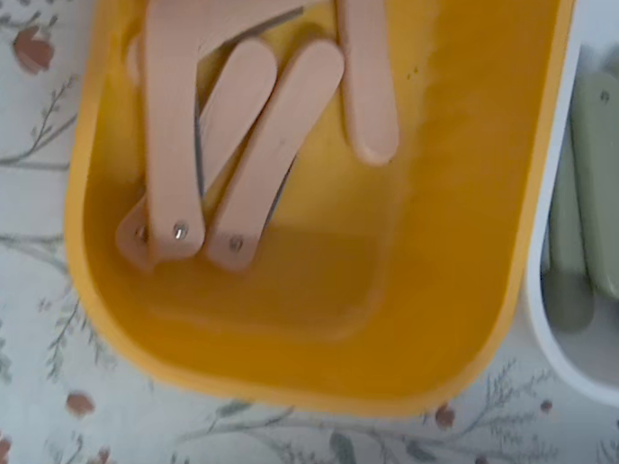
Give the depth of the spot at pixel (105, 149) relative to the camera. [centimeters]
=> About 22.4 cm.
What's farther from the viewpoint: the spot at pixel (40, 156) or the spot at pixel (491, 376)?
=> The spot at pixel (491, 376).
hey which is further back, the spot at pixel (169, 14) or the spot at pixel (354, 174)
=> The spot at pixel (354, 174).
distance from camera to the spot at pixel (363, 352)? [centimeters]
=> About 25.6 cm.
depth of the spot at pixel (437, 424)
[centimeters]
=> About 28.8 cm.
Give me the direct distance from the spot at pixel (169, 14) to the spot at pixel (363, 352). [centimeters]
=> About 14.5 cm.
